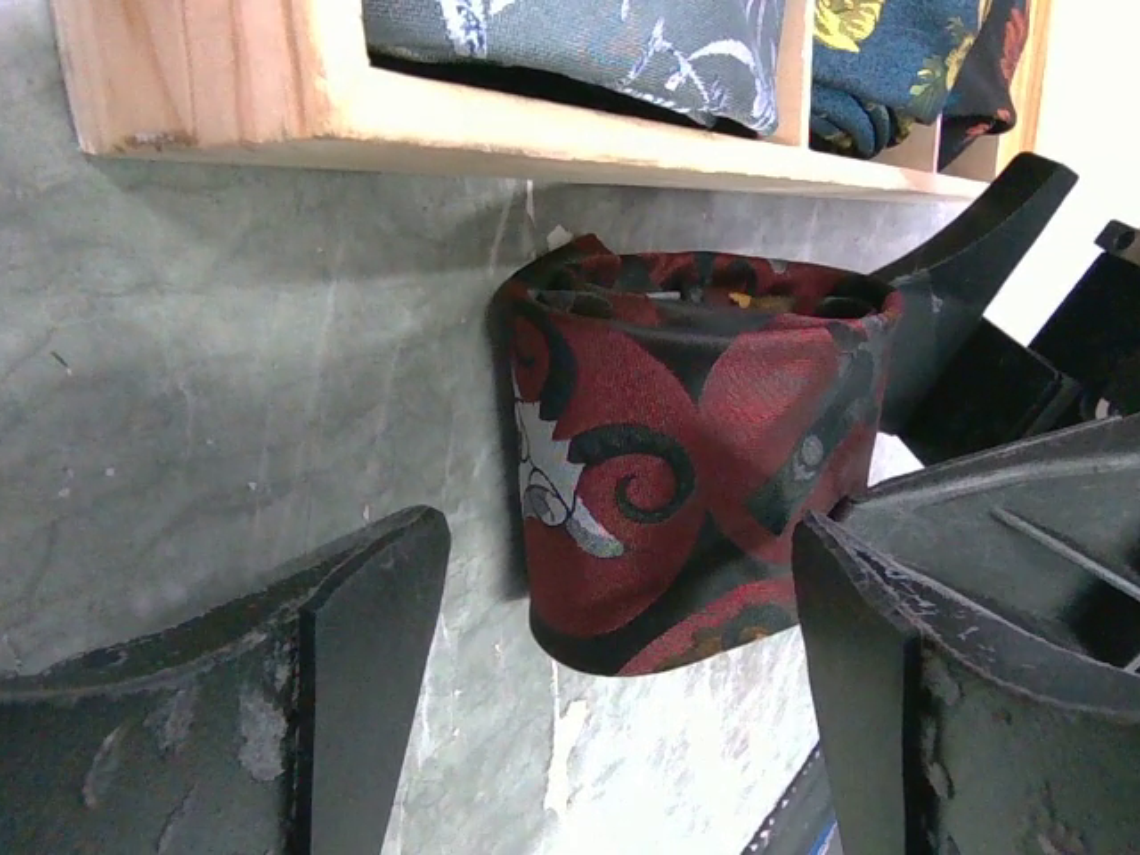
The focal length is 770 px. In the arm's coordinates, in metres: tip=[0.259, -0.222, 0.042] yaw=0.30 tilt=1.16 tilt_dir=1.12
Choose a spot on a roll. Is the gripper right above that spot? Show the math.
Roll: pixel (677, 464)
Spot straight below the gripper: (614, 522)
Gap right in the picture ≈ 0.002 m
Gap up in the picture ≈ 0.013 m
Picture right, in the arm's axes = (cos(yaw), sin(yaw)) = (cos(0.30), sin(0.30)) = (0.955, 0.296)
Picture up, in the arm's axes = (-sin(yaw), cos(yaw)) = (-0.296, 0.955)
Move = gap right × picture right + gap up × picture up = 0.002 × (0.955, 0.296) + 0.013 × (-0.296, 0.955) = (-0.002, 0.013) m
Target = tip + move = (0.259, -0.222) + (-0.002, 0.013) = (0.257, -0.209) m
Distance to move = √((-0.002)² + 0.013²) = 0.013 m
Lined up (within 0.02 m)? 0.013 < 0.02, so yes
